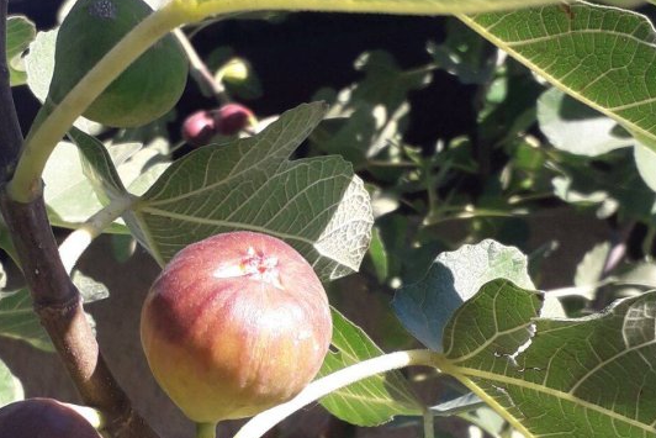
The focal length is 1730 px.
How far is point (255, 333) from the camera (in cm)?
38.7
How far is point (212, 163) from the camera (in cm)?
44.6
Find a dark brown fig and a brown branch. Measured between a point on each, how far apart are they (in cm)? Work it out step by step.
Dark brown fig: at (236, 326), depth: about 38.6 cm
Brown branch: at (30, 220), depth: about 36.9 cm
Gap across the image: about 4.9 cm
Depth gap = 38.6 - 36.9 = 1.7 cm
Straight-line distance = sqrt(gap across the image^2 + depth gap^2) = sqrt(4.9^2 + 1.7^2) = 5.2 cm
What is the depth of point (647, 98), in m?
0.394
